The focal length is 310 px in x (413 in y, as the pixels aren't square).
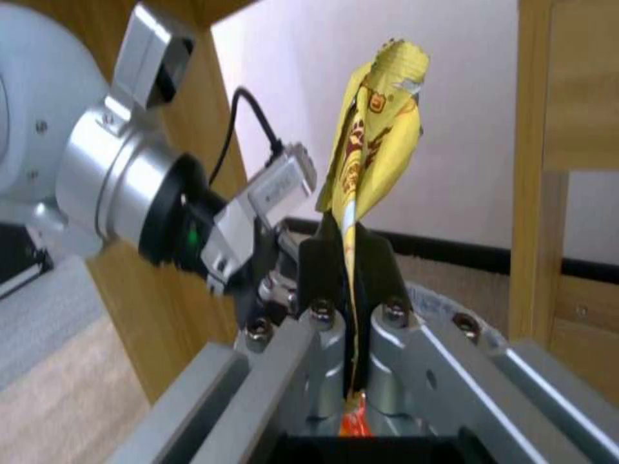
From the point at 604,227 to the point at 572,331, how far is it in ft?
0.966

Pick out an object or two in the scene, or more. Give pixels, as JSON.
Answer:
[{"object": "yellow wrapper", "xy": [371, 129]}]

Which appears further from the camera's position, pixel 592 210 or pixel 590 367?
pixel 592 210

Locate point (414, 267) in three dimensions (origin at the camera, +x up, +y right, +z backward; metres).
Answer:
(-0.068, 0.275, -0.829)

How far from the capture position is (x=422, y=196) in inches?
31.58

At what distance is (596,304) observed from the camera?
0.470 m

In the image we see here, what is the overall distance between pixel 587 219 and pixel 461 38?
0.378 metres

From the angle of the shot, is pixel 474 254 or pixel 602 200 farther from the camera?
pixel 474 254

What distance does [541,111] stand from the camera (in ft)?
0.588

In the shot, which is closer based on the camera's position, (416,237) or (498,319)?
(498,319)

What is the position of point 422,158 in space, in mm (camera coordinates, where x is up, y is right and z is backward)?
(140, 274, -767)

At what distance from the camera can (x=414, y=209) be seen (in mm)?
828

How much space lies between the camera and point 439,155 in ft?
2.431

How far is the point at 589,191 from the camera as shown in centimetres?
61.7

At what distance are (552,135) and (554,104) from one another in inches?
0.54

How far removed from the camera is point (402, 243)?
0.876m

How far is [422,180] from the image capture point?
78.7 cm
